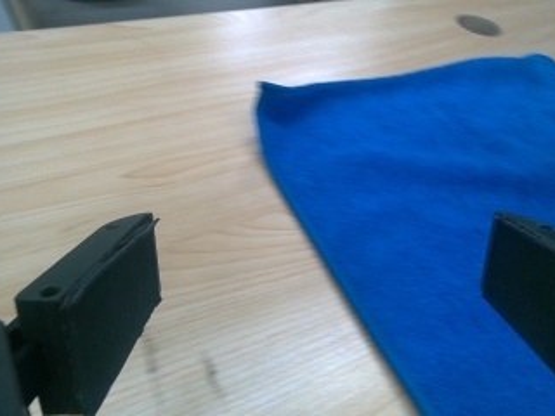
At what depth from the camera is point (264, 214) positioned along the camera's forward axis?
204 millimetres

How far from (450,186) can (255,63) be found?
0.576 ft

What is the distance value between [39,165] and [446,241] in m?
0.228

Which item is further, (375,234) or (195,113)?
(195,113)

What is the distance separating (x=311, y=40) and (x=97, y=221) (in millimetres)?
246

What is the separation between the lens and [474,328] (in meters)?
0.174

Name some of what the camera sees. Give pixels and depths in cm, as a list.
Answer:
- cloth (467, 174): 23.8 cm

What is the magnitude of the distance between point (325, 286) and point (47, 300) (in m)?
0.136

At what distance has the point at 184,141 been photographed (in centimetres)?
23.3

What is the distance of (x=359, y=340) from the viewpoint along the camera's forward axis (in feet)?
0.541

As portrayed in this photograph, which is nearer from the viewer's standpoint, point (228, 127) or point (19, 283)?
point (19, 283)

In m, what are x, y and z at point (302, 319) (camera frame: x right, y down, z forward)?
(0.011, 0.050, 0.168)

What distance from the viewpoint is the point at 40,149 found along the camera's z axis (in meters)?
0.216

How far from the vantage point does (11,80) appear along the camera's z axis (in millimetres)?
253

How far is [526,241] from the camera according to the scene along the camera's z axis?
8.1 cm

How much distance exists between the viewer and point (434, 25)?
15.30 inches

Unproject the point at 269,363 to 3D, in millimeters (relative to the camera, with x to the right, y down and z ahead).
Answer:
(-3, 64, 155)

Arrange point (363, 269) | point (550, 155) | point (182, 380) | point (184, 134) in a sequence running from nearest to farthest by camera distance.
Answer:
point (182, 380) < point (363, 269) < point (184, 134) < point (550, 155)
